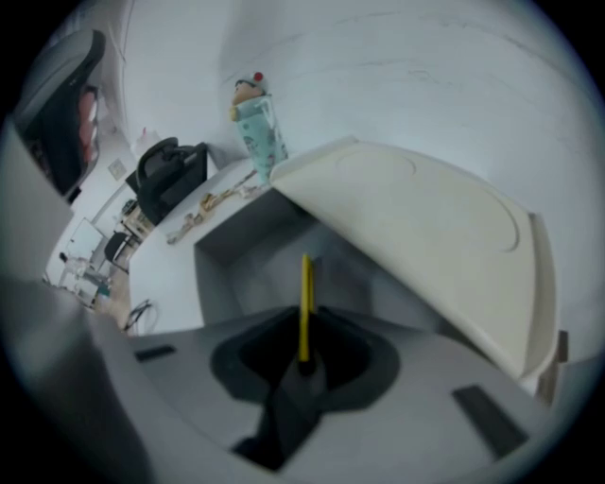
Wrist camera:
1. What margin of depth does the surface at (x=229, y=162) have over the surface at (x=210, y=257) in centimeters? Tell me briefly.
Something like 49.6 centimetres.
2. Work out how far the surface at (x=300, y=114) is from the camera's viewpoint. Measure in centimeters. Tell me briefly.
Roughly 32.2 centimetres.
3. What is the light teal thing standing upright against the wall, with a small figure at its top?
A teal bag or wrapper holding a doll
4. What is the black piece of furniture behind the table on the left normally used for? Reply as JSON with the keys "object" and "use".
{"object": "office chair", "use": "sitting on"}
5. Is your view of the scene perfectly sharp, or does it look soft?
The view looks rather soft and slightly blurry, especially close to the camera.
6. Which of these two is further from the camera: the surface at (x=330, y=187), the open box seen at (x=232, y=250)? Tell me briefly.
I think the open box seen at (x=232, y=250).
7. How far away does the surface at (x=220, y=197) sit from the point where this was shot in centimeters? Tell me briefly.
Its depth is about 32.0 centimetres.
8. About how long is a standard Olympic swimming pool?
A standard Olympic swimming pool is 50 metres long.
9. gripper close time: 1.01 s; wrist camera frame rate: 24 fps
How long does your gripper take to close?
My gripper takes 1.01 s to close.
